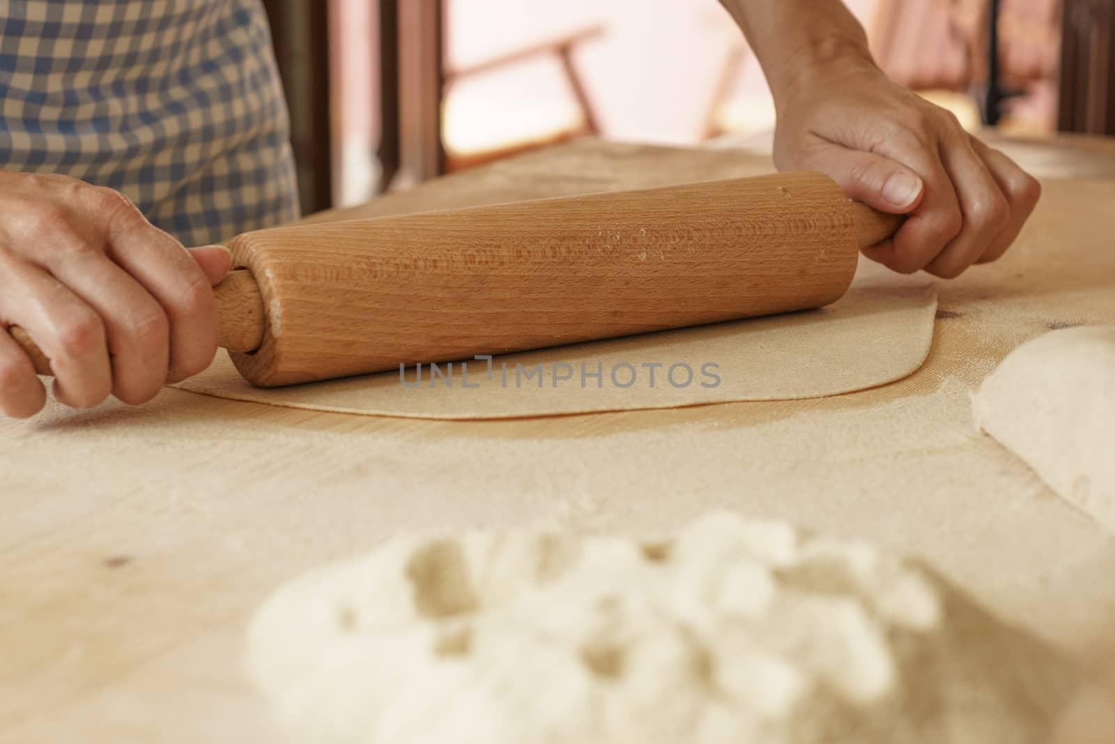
how far is point column 131, row 236 from point column 633, row 213 in real life Just about 20.4 centimeters.
What's the range from the camera to the rolling pin handle at column 228, row 314? It's about 65.0 centimeters away.
Say whether point column 552, row 414 is located less than 40 centimeters from the camera that shot this. No.
Report the depth value at the rolled flat dough sheet at column 628, row 365. 69.7 centimeters.
